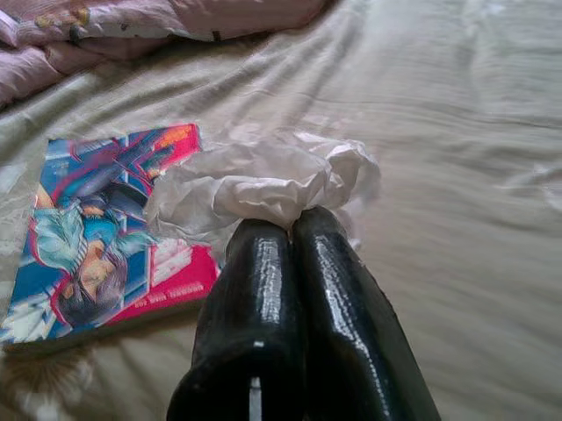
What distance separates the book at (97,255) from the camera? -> 269mm.
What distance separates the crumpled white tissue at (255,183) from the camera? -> 87mm.
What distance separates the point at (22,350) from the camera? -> 234mm.
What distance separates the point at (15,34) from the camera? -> 446mm.
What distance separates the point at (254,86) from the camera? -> 421mm.
